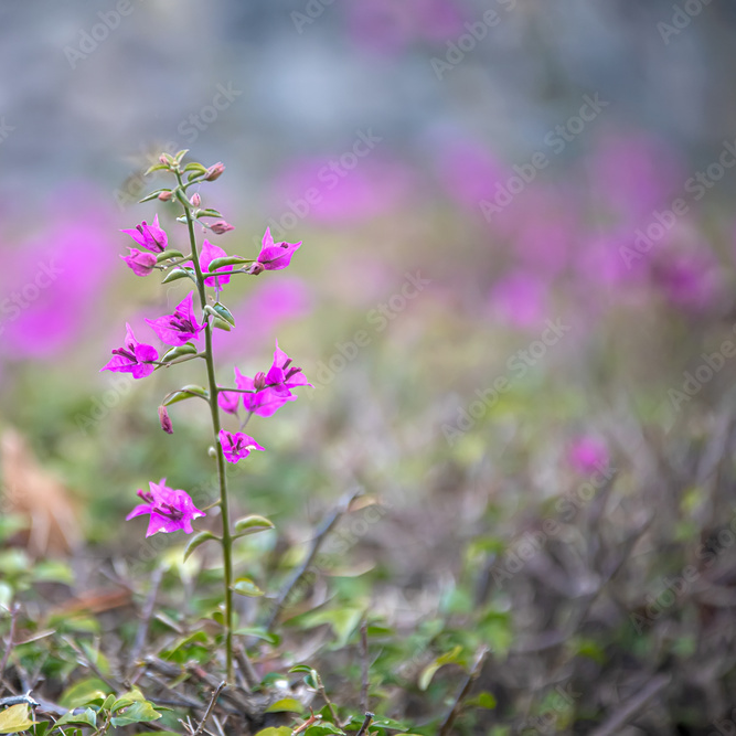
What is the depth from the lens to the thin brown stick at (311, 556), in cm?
204.9
